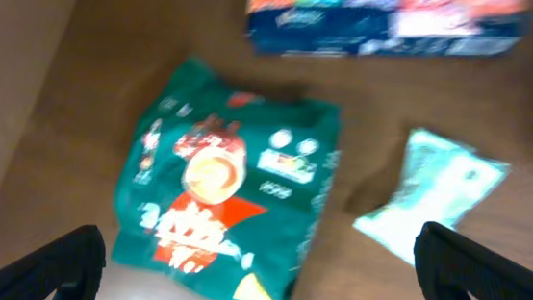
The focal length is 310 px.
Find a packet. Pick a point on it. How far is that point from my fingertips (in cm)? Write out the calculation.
Where the fingertips would meet: at (262, 241), depth ≈ 9.5 cm
Packet: at (224, 183), depth ≈ 29.3 cm
Ahead = object depth - fingertip depth = 29.3 - 9.5 = 19.8 cm
Right of the fingertips ≈ -3.7 cm
Down from the fingertips ≈ 1.5 cm
Straight-line distance = √(ahead² + right² + down²) = √(19.8² + (-3.7)² + 1.5²) = 20.2 cm
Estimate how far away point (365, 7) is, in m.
0.313
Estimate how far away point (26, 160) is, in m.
0.439
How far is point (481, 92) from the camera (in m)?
0.324
